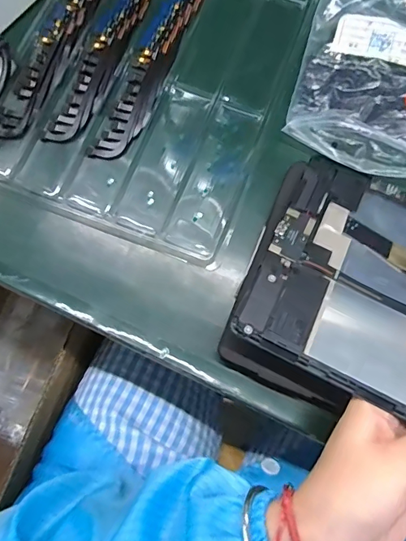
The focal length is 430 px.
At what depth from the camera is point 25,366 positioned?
0.770m

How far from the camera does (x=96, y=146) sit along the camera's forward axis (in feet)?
1.093

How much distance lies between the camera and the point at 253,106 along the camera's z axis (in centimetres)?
33.9

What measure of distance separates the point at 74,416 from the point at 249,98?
1.229 feet

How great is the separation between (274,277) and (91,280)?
139 millimetres

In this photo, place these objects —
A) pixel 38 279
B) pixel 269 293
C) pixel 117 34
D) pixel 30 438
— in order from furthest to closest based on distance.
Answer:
pixel 30 438 → pixel 117 34 → pixel 38 279 → pixel 269 293

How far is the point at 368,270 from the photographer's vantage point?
0.273 m

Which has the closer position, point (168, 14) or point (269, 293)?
point (269, 293)

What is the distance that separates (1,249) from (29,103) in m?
0.121

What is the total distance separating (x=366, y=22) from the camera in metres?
0.334

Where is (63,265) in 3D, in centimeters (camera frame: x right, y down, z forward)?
(-10.4, -0.5, 32.3)

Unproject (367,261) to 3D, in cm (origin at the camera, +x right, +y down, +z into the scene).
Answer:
(10.8, -0.6, 27.5)

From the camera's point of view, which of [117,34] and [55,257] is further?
[117,34]

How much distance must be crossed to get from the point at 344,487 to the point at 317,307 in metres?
0.094

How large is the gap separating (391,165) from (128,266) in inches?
8.52

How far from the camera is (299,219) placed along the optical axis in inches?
11.01

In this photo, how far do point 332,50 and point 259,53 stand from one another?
0.196ft

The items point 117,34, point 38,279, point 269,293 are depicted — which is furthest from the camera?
point 117,34

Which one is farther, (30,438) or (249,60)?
(30,438)

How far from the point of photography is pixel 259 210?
1.072ft

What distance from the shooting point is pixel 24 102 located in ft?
1.139

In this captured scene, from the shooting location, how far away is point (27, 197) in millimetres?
327

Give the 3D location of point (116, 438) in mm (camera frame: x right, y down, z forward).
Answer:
(-87, 169, 448)
